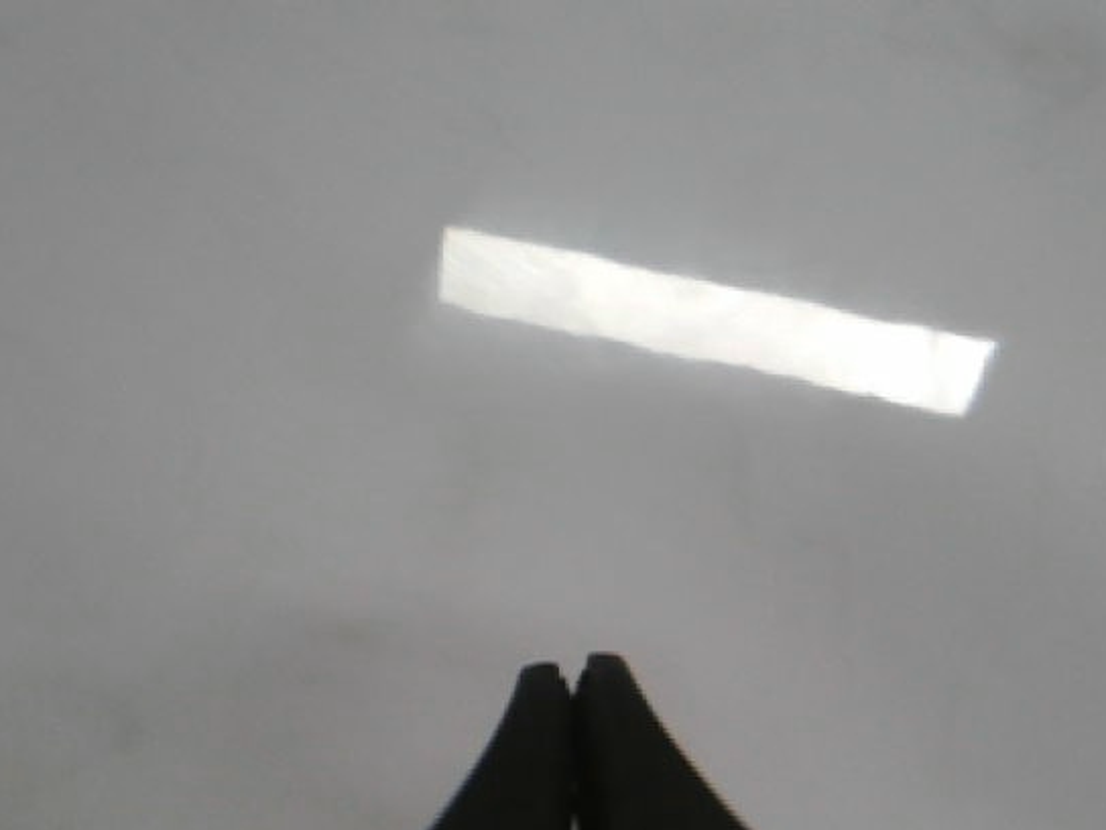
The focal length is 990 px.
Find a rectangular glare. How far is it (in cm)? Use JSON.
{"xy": [708, 314], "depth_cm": 21.7}
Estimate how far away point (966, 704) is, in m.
0.196
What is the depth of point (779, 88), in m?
0.226
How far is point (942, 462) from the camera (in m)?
0.207
